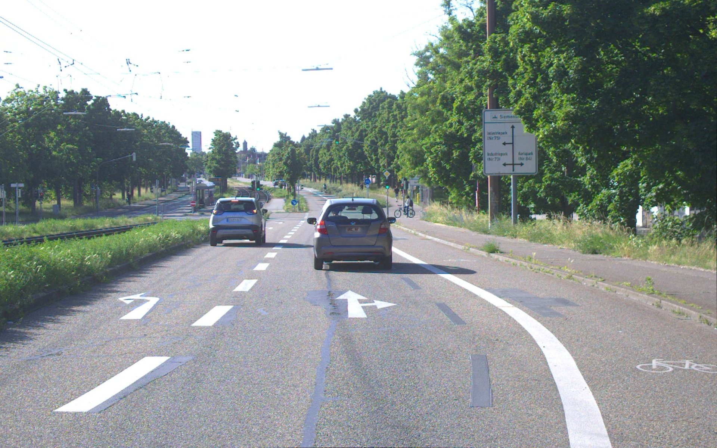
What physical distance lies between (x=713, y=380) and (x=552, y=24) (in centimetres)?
1990

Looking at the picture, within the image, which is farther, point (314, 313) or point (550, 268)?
point (550, 268)

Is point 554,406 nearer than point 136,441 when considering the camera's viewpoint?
No

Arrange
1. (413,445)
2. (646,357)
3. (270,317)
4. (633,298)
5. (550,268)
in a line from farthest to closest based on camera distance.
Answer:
(550,268), (633,298), (270,317), (646,357), (413,445)

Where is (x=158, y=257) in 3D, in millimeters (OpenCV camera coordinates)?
(-4711, 896, 30548)

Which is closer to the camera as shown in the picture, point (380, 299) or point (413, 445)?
point (413, 445)

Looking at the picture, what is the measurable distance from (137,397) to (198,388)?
545 mm

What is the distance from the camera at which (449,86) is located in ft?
239

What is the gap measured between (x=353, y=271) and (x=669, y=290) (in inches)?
309

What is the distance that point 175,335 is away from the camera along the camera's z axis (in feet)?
46.3

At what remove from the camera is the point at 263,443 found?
8104mm

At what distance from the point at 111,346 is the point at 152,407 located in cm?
389

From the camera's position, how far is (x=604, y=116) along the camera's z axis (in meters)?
30.2

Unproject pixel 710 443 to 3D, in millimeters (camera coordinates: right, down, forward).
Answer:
(2257, 1420, 8152)

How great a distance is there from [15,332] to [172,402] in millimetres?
5590

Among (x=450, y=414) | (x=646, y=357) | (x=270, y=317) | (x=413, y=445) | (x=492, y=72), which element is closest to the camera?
(x=413, y=445)

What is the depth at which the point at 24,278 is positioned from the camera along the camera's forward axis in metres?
16.6

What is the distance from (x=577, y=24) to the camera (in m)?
29.9

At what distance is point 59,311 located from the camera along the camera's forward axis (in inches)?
678

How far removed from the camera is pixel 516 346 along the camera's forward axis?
1302 centimetres

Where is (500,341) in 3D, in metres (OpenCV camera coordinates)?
(1.50, 1.27, 13.34)

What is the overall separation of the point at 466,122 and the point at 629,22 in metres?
36.2

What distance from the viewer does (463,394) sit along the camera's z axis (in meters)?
10.1
